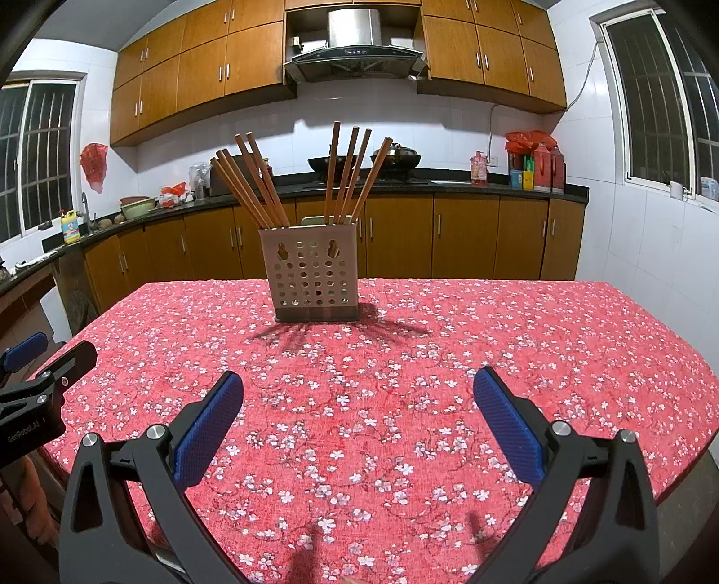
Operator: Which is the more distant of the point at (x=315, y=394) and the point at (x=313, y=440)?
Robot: point at (x=315, y=394)
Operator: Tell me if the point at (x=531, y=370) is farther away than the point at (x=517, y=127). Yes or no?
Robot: No
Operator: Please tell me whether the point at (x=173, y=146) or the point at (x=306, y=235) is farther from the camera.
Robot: point at (x=173, y=146)
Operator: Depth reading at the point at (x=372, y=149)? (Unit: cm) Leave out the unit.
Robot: 183.0
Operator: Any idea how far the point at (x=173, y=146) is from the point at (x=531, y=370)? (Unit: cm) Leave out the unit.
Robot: 270.1
